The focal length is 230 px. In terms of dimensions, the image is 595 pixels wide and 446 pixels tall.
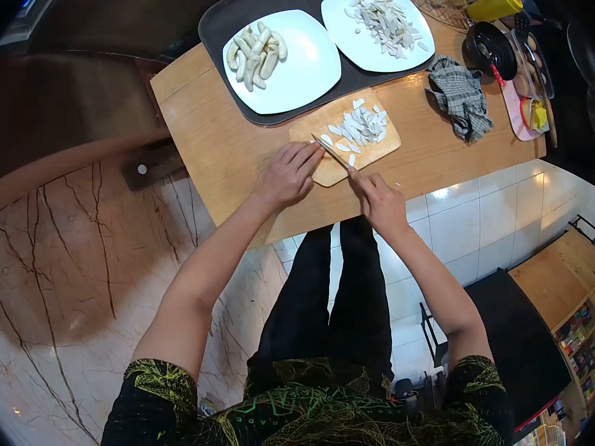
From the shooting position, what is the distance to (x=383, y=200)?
400 millimetres

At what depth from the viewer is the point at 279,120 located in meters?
0.426

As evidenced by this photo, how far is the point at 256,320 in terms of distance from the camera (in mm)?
855

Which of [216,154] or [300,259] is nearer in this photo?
[216,154]

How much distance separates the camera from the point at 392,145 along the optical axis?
0.431 meters

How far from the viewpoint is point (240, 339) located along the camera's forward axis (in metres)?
0.711

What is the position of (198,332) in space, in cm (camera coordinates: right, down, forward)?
(-12.7, 14.1, 25.1)

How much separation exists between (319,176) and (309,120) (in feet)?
0.399

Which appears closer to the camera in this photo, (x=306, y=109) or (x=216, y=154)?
(x=306, y=109)

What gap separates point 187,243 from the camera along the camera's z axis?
0.638 meters

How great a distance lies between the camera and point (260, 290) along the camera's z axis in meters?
0.983

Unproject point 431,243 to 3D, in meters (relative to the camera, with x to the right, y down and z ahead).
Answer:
(0.794, 0.110, 1.181)

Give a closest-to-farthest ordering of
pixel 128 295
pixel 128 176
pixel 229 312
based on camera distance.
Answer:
pixel 128 295, pixel 128 176, pixel 229 312

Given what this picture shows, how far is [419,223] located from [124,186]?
1.355 m

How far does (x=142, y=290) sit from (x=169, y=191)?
0.333 meters

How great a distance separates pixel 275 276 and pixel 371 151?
0.901 metres

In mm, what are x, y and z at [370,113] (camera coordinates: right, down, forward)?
(142, -213, 393)

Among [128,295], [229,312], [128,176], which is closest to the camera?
[128,295]

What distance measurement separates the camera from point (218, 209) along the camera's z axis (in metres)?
0.543

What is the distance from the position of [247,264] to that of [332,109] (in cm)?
75.4

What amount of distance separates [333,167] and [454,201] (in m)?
1.003

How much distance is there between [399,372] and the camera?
5.567 ft
